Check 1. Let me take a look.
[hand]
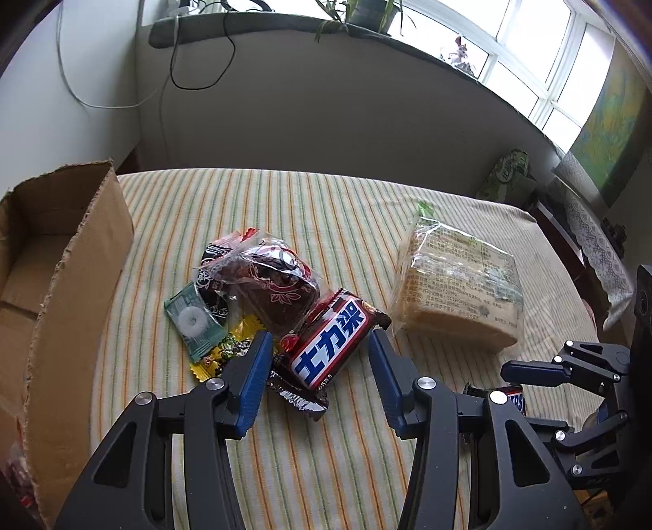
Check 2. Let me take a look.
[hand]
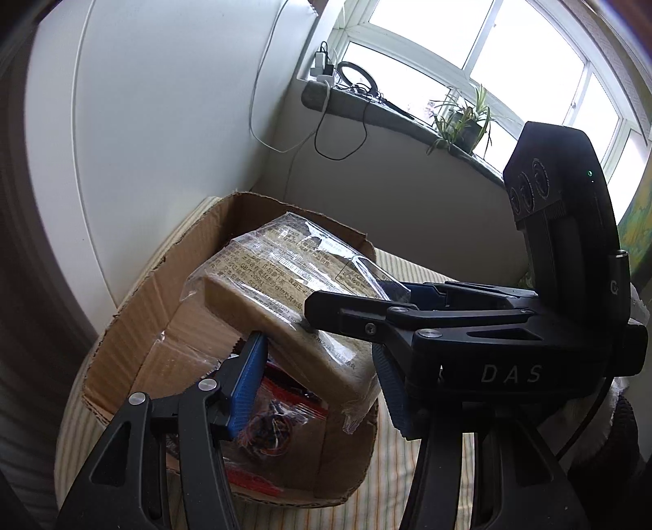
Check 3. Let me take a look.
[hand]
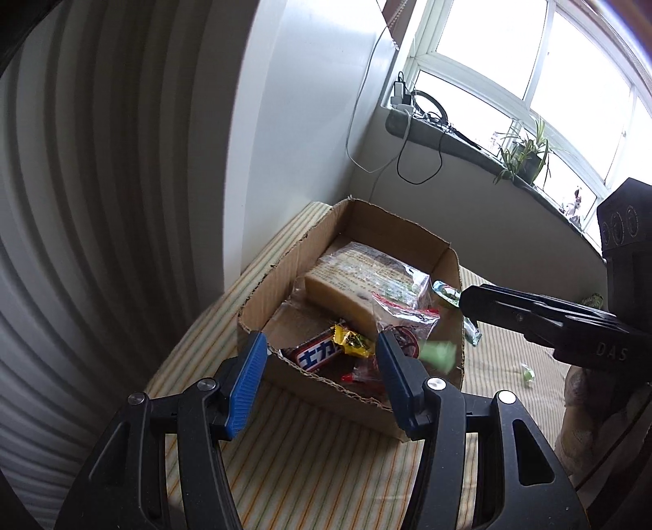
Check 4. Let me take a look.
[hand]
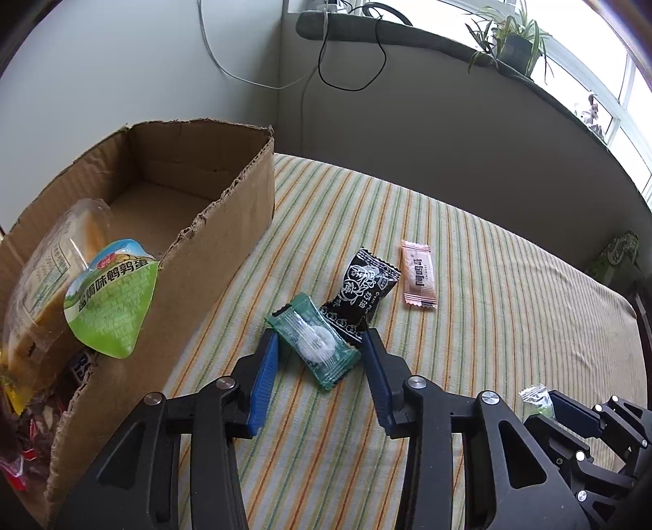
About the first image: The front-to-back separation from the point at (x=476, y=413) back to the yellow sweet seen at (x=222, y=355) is 5.6cm.
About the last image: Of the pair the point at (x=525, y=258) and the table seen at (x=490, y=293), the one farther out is the point at (x=525, y=258).
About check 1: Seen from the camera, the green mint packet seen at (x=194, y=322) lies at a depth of 12.6cm.
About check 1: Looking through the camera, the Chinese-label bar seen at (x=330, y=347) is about 12.2cm away.
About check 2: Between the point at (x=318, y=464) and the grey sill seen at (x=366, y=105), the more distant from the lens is the grey sill seen at (x=366, y=105).
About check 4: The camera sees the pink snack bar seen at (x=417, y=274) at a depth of 15.0cm.
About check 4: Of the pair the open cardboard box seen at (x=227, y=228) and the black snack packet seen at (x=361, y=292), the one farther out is the black snack packet.
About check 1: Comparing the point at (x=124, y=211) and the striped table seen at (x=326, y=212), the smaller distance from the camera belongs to the point at (x=124, y=211).
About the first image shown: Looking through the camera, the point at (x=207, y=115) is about 45.9cm away.
